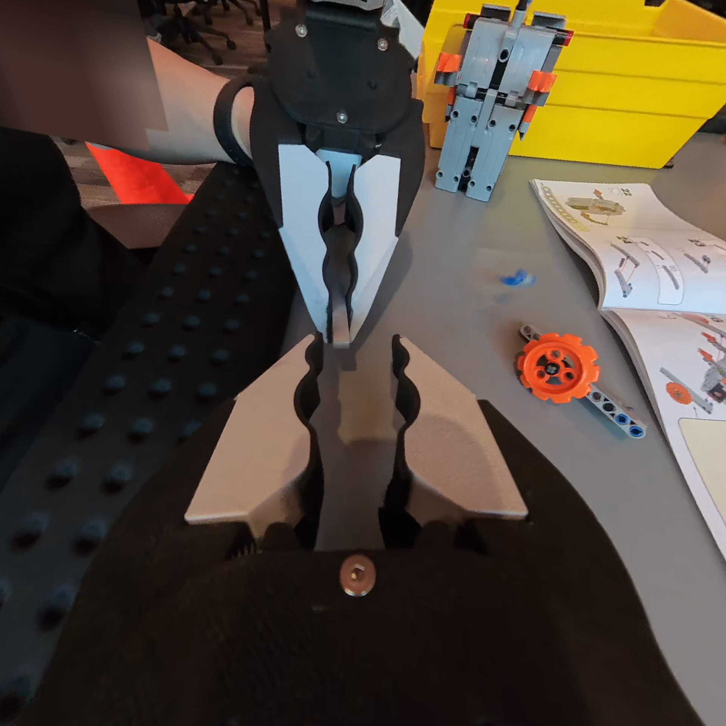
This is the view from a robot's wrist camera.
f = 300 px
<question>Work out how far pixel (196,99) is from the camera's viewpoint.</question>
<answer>241 millimeters</answer>
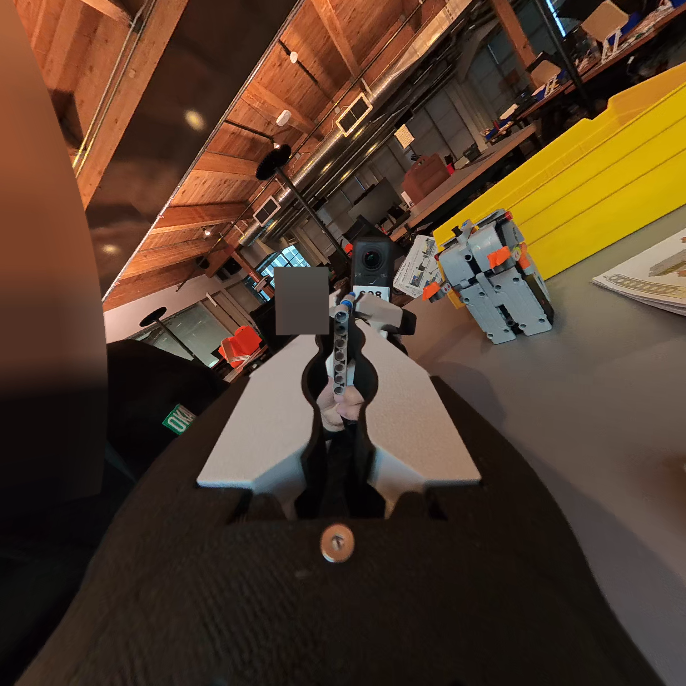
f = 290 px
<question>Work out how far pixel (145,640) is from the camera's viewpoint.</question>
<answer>40 millimeters</answer>
